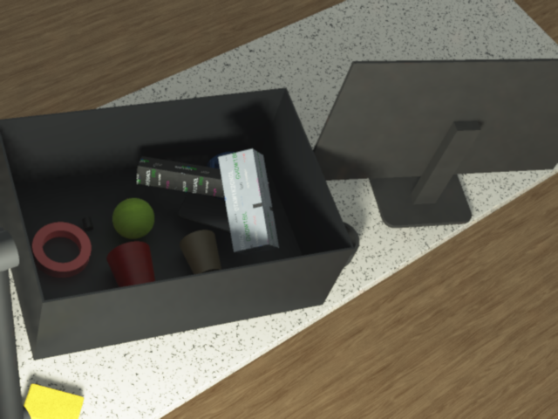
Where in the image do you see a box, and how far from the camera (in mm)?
(248, 202), 2209 mm

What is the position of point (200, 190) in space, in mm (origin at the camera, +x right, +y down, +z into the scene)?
(-160, -38, 2320)

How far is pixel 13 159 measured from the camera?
226.1 centimetres

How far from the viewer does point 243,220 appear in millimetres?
2207

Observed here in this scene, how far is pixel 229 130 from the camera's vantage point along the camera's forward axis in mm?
2429

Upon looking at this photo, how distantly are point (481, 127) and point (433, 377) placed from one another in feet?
3.79

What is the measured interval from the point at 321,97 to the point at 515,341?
1.22 metres

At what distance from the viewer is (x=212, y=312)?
221.0cm

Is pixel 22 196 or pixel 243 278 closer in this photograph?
pixel 243 278

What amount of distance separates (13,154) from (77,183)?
0.17 metres

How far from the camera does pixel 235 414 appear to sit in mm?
3123

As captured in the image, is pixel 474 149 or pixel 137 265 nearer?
pixel 137 265

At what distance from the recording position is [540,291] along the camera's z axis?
361.8 centimetres

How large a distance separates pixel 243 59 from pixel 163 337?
77.0 centimetres

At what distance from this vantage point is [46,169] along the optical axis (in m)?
2.33

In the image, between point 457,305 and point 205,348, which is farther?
point 457,305

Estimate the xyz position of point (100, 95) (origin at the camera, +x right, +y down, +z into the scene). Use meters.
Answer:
(-0.566, -0.361, 3.627)

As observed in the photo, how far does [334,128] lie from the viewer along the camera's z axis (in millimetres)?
2278
